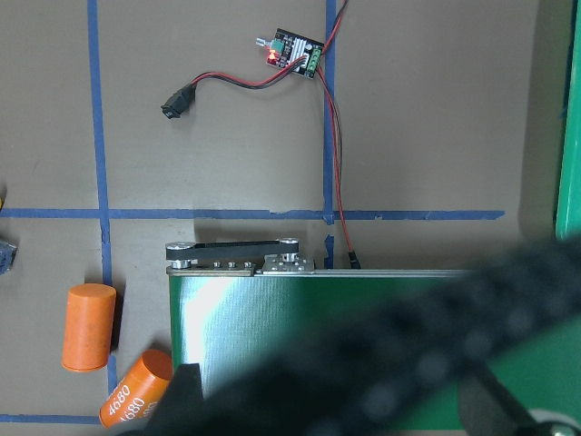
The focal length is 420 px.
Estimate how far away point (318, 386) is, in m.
0.11
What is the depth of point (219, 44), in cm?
42.9
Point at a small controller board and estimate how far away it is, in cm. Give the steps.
Pixel: (287, 47)
Edge pixels: (257, 40), (318, 61)
Size in pixels = sqrt((318 - 257)**2 + (61 - 40)**2) = 65 px
Real size ~ 6.7 cm
Distance = focal length * real size / size in pixels = 420 * 6.7 / 65 = 43.3 cm
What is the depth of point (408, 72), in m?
0.43
